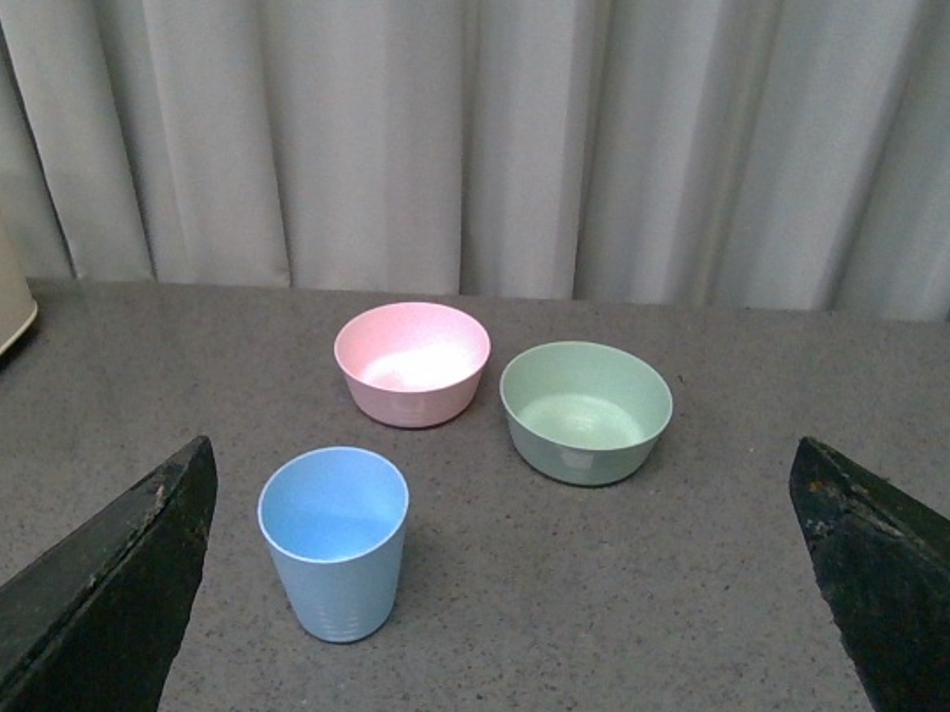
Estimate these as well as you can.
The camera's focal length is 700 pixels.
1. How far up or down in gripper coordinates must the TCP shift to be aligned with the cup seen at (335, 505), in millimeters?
239 down
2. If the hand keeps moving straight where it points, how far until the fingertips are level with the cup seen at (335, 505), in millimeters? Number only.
217
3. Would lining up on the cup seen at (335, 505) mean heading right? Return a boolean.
false
